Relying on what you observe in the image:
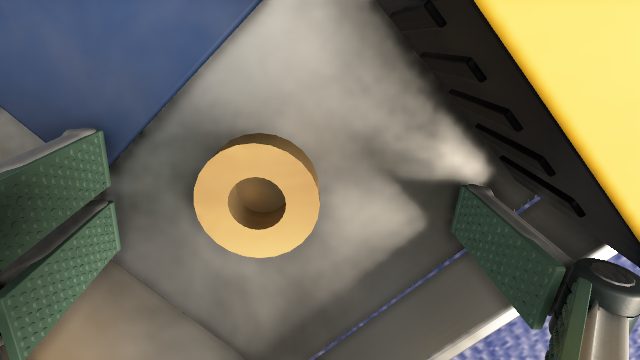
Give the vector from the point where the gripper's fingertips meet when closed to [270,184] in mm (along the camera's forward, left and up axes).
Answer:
(2, 10, 8)

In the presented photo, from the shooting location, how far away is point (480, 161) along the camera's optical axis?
174mm

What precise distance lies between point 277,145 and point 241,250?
0.053m

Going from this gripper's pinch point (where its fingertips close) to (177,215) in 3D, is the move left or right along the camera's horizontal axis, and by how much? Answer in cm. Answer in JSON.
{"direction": "left", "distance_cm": 5.8}

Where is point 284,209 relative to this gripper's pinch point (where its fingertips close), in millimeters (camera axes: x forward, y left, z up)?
(-6, 3, -4)

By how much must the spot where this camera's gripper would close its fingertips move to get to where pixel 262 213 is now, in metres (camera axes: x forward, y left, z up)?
(0.006, 0.015, -0.007)

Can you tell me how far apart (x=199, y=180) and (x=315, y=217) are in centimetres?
5.3

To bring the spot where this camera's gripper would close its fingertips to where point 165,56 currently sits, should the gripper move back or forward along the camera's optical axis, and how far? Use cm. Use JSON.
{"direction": "back", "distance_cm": 2.8}

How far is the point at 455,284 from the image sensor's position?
0.590ft

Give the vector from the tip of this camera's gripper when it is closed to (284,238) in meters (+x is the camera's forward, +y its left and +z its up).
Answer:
(-0.007, 0.002, -0.017)

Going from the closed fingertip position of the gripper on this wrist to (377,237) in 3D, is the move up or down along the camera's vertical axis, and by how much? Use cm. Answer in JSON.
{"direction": "down", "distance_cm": 2.0}

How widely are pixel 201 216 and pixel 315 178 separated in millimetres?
54

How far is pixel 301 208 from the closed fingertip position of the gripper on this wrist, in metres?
0.014

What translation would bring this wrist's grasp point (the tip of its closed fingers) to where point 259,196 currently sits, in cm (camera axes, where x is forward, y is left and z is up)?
(0.4, 1.6, 0.2)

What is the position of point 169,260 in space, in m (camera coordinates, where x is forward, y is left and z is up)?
(0.192, 0.080, -0.043)

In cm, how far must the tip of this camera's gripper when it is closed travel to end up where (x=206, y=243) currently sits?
5.3

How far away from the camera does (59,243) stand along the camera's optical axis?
13.5 centimetres

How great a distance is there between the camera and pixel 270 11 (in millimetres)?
149

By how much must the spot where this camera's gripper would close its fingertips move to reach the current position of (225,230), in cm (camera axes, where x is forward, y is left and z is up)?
(-0.9, 2.9, -1.3)

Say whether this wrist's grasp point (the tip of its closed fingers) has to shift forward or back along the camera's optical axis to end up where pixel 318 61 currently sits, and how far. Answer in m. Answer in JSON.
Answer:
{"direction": "back", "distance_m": 0.018}
